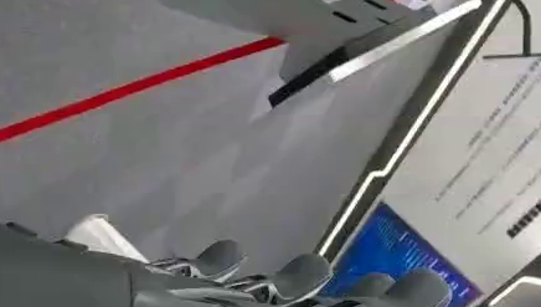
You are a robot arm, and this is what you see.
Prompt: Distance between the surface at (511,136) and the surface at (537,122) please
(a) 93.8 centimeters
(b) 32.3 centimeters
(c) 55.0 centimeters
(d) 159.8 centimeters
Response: (b)

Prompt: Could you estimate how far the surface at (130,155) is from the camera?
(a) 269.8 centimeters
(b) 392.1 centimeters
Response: (a)

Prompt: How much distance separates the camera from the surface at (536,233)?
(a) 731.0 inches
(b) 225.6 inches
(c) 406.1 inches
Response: (b)

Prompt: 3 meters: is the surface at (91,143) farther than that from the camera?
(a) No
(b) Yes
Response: (a)

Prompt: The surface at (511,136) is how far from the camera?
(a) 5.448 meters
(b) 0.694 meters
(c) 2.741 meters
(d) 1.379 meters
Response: (a)

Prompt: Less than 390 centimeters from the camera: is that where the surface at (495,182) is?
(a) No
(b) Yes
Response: (a)

